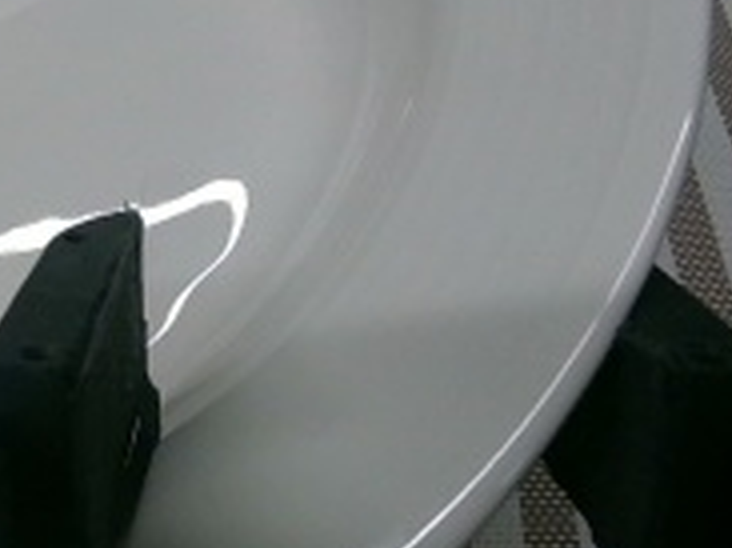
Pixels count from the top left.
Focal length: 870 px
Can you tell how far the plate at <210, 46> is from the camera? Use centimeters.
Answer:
14.7 cm.
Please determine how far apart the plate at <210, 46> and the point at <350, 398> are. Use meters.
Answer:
0.090 m.
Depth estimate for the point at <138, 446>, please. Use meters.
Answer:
0.080 m.
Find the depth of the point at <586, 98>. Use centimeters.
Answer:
8.3 cm.
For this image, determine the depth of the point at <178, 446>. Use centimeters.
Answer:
8.0 cm.
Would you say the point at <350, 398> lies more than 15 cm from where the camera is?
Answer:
No.
